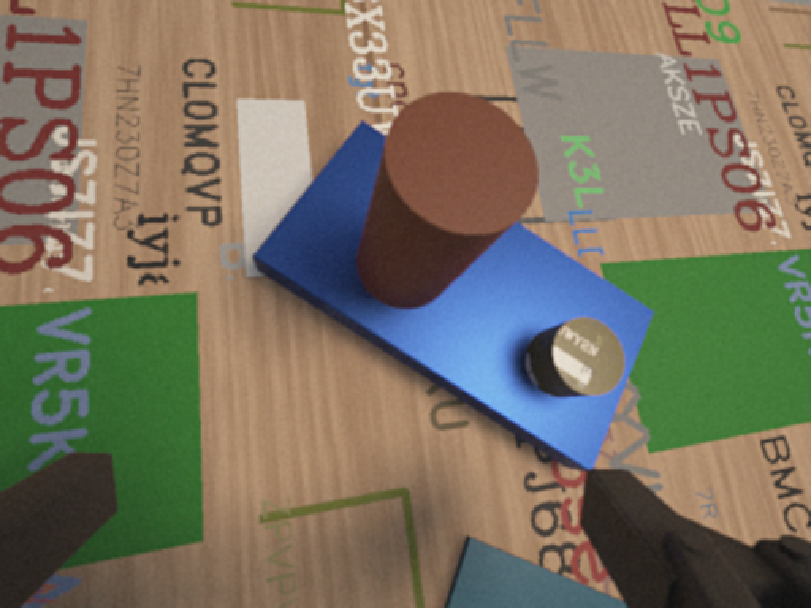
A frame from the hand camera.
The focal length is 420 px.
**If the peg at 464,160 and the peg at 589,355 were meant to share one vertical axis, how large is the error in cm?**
5.7

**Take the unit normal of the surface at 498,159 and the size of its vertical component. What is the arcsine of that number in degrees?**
90

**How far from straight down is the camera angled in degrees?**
19

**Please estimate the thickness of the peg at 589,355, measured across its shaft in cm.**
2.2

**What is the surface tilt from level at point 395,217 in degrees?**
90

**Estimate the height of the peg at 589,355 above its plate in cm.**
1.6

